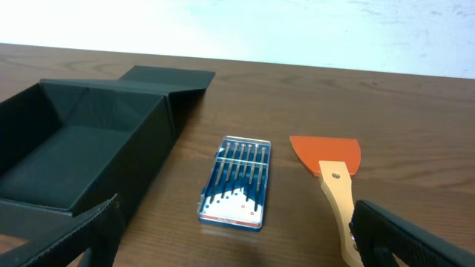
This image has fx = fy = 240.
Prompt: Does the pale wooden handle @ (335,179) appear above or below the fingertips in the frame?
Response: The pale wooden handle @ (335,179) appears above the fingertips in the frame.

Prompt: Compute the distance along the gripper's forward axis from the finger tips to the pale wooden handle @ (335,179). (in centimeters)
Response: That'd be 17.1 centimeters.

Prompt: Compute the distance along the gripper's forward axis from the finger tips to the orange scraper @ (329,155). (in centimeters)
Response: That'd be 22.4 centimeters.

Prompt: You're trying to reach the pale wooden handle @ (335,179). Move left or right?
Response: That's right.

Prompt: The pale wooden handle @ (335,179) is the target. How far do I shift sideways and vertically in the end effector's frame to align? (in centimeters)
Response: It's 12.1 centimeters to the right and 10.2 centimeters down in the gripper's frame.

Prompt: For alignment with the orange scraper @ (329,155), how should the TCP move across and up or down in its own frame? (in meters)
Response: The in-plane displacement from the gripper axis to the orange scraper @ (329,155) amounts to 0.130 meters to the right and 0.099 meters down.

